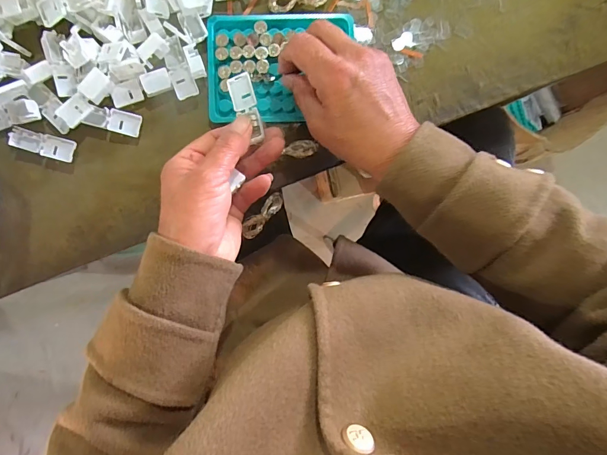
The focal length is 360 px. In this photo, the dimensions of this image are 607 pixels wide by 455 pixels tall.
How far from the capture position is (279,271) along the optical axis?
1.375 ft

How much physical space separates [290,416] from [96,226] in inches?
9.36

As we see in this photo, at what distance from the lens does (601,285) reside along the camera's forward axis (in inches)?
9.98

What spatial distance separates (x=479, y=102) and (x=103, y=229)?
363 millimetres

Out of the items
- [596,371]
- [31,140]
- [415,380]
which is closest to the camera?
[596,371]

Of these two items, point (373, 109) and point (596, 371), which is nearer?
point (596, 371)

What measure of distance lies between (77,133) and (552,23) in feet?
1.446

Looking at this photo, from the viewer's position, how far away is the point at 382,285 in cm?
25.2

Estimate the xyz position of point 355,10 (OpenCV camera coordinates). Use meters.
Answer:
(0.046, -0.195, 0.330)

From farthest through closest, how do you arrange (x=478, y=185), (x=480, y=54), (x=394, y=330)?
(x=480, y=54) → (x=478, y=185) → (x=394, y=330)

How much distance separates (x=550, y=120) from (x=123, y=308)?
3.541 ft

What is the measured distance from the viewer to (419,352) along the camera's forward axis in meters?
0.226

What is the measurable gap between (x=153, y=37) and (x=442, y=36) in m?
0.255

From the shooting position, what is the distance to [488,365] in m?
0.192

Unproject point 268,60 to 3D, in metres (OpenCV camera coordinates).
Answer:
(-0.032, -0.148, 0.315)

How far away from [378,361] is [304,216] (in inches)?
32.33

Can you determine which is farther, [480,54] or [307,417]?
[480,54]

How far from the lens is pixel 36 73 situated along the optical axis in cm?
27.8

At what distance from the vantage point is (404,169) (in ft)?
0.901

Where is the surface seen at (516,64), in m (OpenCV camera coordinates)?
(0.191, -0.148, 0.348)

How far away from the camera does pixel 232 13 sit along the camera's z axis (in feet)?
1.035

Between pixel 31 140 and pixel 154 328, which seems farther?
pixel 31 140

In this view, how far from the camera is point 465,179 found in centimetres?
26.2
